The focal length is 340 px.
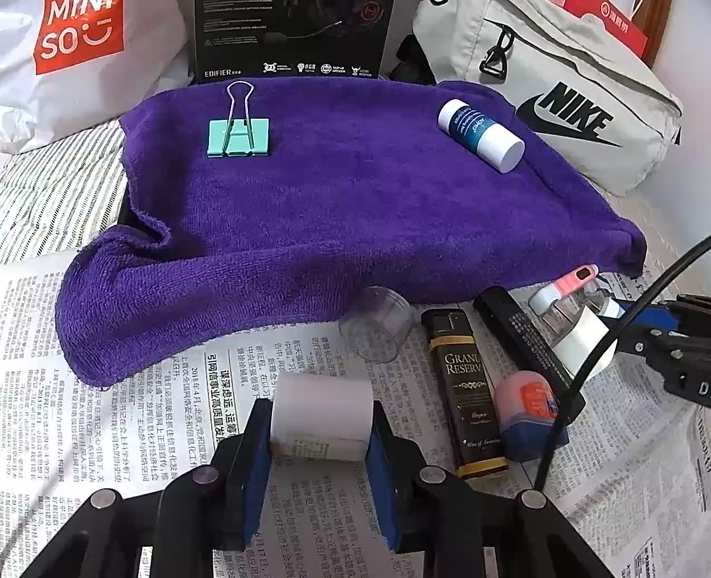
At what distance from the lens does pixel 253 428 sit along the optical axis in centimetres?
9.0

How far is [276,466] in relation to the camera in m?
0.107

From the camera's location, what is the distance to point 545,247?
0.166m

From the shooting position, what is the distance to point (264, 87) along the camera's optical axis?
0.238 m

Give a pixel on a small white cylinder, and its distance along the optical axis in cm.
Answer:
(322, 419), 9.6 cm

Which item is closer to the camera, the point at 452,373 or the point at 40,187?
the point at 452,373

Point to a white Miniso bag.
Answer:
(66,32)

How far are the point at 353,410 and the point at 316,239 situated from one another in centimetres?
9.9

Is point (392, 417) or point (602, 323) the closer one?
point (392, 417)

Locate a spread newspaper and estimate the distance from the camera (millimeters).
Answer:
[99, 457], 91 millimeters

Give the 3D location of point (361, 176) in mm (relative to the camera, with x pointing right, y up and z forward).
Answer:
(5, 73, 216)

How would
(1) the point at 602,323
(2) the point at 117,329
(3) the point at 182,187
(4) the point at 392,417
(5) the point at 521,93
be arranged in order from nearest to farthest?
(2) the point at 117,329 < (4) the point at 392,417 < (1) the point at 602,323 < (3) the point at 182,187 < (5) the point at 521,93

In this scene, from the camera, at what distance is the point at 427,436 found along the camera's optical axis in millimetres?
125

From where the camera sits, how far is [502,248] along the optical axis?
15.2cm

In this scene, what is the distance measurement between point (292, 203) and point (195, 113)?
126 mm

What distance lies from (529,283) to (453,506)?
6.29 inches

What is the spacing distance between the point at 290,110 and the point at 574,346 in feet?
0.859

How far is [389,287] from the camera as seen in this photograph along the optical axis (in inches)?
5.74

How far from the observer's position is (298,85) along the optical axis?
0.810 ft

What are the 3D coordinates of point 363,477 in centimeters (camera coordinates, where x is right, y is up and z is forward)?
(0.4, -6.8, 11.1)

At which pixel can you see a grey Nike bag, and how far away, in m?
(562, 93), 0.283 m

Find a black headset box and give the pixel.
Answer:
[300, 4]
